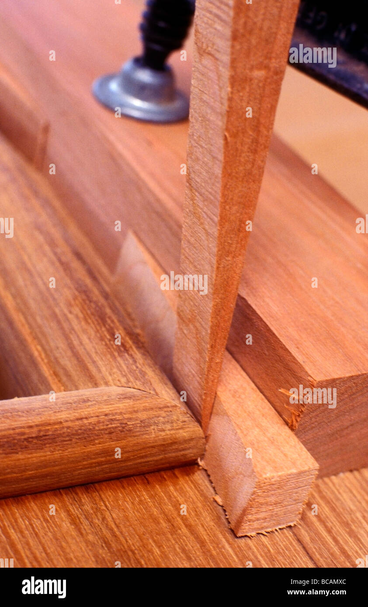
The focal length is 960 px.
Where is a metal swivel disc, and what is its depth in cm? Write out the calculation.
Position in the image: (143, 93)
Edges: (95, 81), (188, 105)
Apparent span = √((188 − 95)² + (105 − 81)²) = 96 px
Actual span ≈ 3.3 cm
Distance = focal length × actual span / apparent span = 960 × 3.3 / 96 = 33.0 cm
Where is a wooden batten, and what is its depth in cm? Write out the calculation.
Position in the image: (235, 420)
Edges: (124, 246), (294, 522)
Apparent span = √((294 − 124)² + (522 − 246)²) = 324 px
Actual span ≈ 8.1 cm
Distance = focal length × actual span / apparent span = 960 × 8.1 / 324 = 24.0 cm
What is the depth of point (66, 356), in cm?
25.7
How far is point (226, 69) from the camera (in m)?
0.201
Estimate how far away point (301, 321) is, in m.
0.249
